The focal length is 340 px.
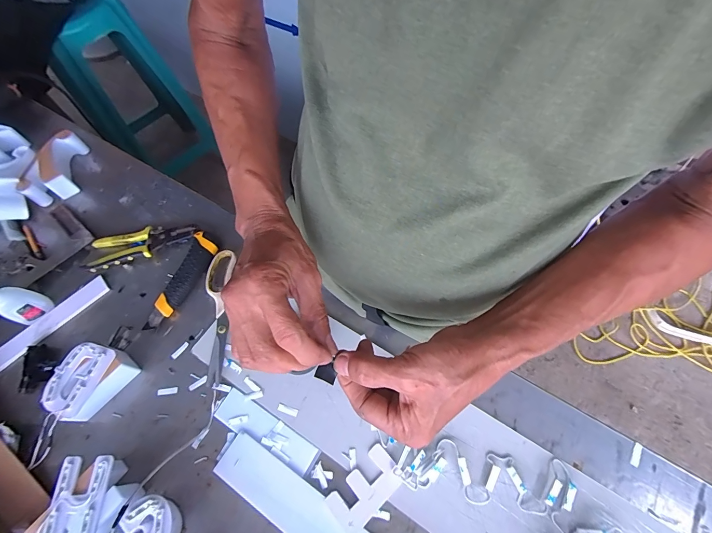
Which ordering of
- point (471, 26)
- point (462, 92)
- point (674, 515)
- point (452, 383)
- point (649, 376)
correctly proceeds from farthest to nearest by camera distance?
1. point (649, 376)
2. point (674, 515)
3. point (452, 383)
4. point (462, 92)
5. point (471, 26)

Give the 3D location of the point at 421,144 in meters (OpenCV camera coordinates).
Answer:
(0.046, -0.086, 0.241)

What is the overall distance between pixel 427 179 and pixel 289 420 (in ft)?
1.067

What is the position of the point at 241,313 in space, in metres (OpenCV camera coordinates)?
(-0.085, 0.035, 0.252)

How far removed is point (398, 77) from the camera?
208 millimetres

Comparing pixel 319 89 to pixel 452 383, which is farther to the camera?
pixel 319 89

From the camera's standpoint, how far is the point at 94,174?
62.5 centimetres

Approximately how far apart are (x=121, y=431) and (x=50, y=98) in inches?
49.03

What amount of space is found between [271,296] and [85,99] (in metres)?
1.369

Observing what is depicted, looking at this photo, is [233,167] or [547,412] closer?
[233,167]

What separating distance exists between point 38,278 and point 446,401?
0.607 m

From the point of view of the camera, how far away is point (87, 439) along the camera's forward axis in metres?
0.420

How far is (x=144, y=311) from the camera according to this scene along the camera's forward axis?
0.484 meters

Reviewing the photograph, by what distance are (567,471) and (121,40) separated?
68.66 inches

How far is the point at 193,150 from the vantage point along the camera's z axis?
4.859 ft

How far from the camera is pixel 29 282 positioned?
0.504m

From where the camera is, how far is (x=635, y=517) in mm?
355

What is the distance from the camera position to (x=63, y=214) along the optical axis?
568mm

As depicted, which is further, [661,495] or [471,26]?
[661,495]

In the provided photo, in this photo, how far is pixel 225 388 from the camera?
0.433 meters

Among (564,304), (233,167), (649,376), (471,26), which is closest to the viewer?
(471,26)

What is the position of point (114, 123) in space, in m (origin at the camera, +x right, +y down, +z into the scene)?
(-0.908, -0.540, 1.279)

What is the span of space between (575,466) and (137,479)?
19.51 inches
